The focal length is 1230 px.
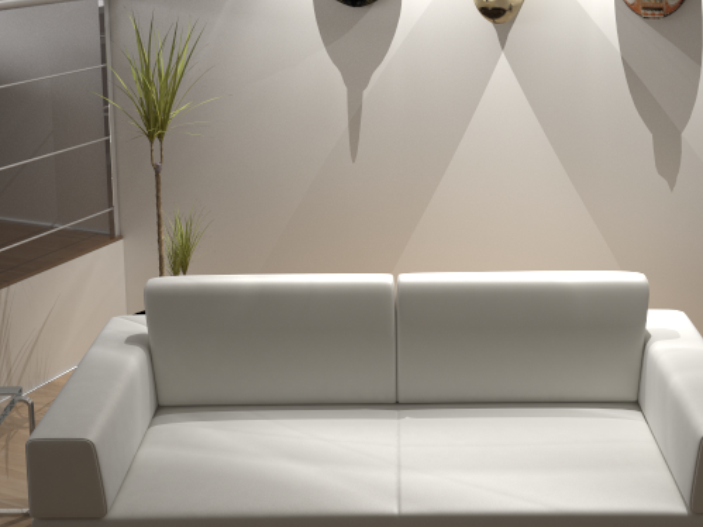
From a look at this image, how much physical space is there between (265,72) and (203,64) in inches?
11.2

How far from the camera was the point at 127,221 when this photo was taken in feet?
17.0

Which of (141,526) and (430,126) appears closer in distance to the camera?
(141,526)

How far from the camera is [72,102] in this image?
5.14 m

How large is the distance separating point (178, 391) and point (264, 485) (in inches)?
22.3

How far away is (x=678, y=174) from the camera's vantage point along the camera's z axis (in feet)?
13.3

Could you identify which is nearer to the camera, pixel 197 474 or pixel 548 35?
pixel 197 474

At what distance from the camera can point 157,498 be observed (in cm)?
315

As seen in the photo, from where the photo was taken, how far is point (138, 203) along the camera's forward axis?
512cm

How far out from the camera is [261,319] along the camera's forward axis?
361cm

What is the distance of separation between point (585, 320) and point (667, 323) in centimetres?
28

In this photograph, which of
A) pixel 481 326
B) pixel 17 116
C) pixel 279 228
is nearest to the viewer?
pixel 481 326

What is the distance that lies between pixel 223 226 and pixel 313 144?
1.82ft

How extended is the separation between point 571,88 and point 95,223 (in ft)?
7.14

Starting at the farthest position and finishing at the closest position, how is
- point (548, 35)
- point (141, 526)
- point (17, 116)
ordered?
point (17, 116)
point (548, 35)
point (141, 526)

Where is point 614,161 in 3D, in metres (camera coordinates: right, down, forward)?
(0.89, -0.34, 4.15)

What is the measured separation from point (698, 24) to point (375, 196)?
4.44 feet

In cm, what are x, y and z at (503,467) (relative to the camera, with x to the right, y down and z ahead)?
(39, 51, 323)

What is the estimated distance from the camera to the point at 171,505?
3123mm

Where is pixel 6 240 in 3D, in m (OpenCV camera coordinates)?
(-1.42, -0.10, 5.17)

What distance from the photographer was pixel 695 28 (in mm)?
3897

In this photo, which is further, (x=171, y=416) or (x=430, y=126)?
(x=430, y=126)

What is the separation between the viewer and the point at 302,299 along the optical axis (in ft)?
11.9
